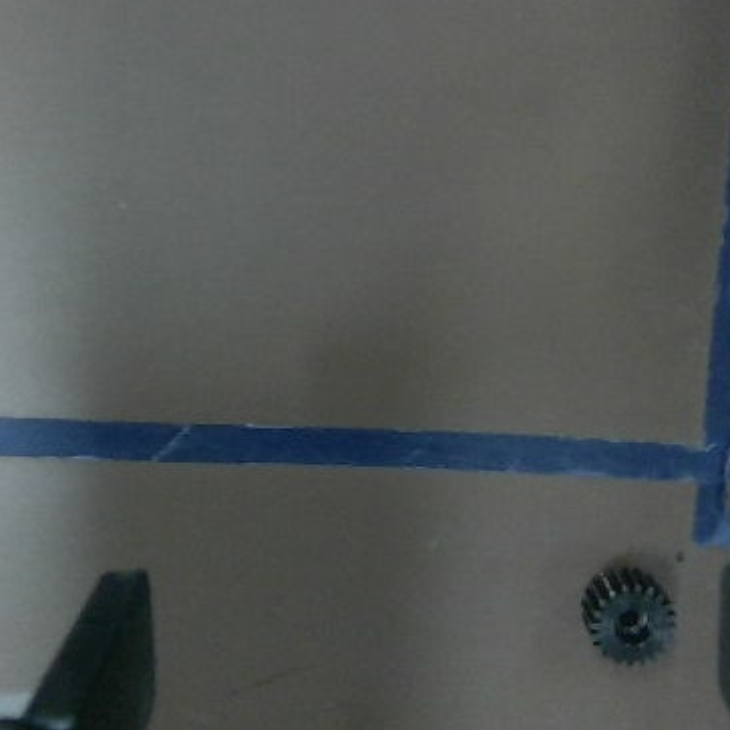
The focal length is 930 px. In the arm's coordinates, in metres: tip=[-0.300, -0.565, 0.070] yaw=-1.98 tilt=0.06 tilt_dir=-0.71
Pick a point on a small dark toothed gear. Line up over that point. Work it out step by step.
Small dark toothed gear: pixel (626, 606)
Where the gripper would land: (402, 460)
Offset right in the picture ≈ 0.057 m
Offset up in the picture ≈ -0.038 m
Picture right, in the arm's axes = (cos(yaw), sin(yaw)) = (cos(-1.98), sin(-1.98)) = (-0.398, -0.917)
Picture up, in the arm's axes = (-sin(yaw), cos(yaw)) = (0.917, -0.398)
Move = offset right · picture right + offset up · picture up = 0.057 · (-0.398, -0.917) + (-0.038) · (0.917, -0.398) = (-0.058, -0.037) m
Target = tip + move = (-0.300, -0.565) + (-0.058, -0.037) = (-0.358, -0.602) m
Length of the move = √((-0.058)² + (-0.037)²) = 0.069 m
Lined up already (within 0.02 m)? 0.069 ≥ 0.02, so no
